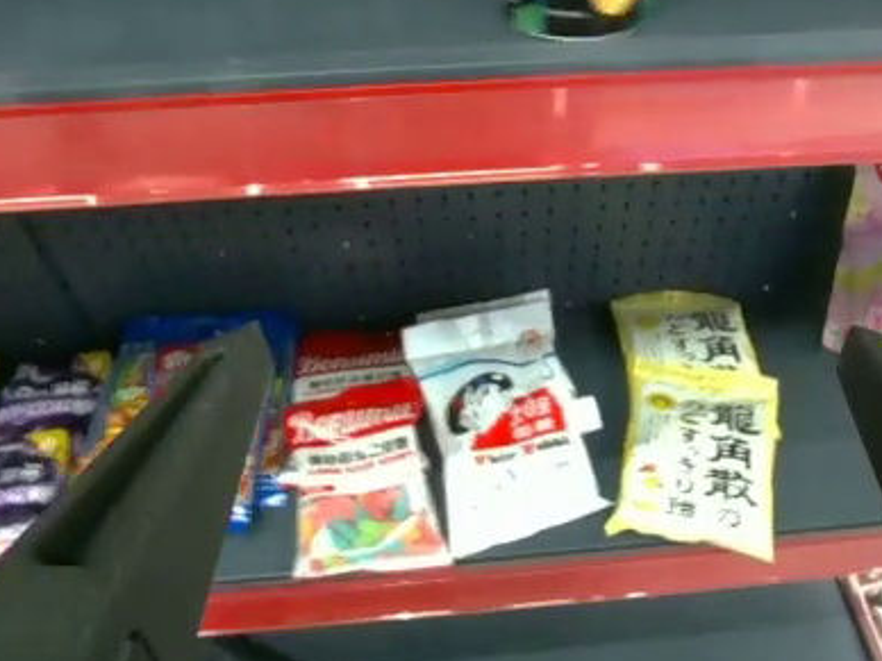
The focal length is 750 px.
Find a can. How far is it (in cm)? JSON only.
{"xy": [573, 1], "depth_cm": 29.9}
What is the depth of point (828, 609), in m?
0.97
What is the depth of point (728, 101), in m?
0.31
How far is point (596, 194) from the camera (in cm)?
69.9
